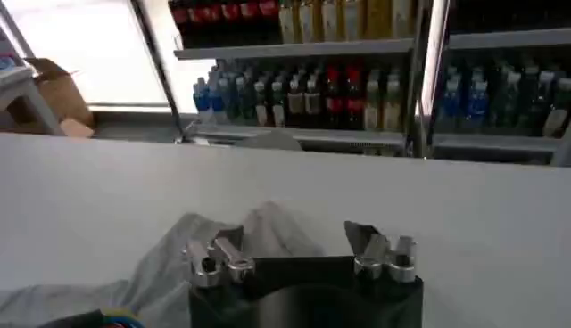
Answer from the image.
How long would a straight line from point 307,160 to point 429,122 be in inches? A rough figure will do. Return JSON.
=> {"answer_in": 30}
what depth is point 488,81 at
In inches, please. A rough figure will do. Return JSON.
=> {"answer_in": 38}
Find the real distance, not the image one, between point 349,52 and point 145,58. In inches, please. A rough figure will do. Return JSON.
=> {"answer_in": 65}
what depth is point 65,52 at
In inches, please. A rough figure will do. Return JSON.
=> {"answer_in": 88}
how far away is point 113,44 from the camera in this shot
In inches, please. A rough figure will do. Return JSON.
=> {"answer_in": 81}
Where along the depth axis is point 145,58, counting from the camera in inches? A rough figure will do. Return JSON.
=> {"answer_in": 80}
